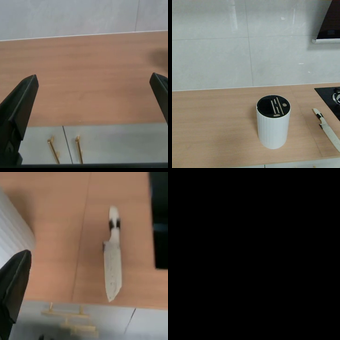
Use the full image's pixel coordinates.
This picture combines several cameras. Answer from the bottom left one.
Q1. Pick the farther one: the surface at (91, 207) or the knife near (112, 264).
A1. surface at (91, 207)

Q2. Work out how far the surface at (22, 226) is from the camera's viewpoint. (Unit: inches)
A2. 17.7

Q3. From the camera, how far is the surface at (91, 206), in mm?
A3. 559

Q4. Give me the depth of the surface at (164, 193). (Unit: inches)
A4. 21.4

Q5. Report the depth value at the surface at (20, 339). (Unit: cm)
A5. 117.9

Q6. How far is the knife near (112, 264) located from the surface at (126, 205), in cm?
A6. 19.7

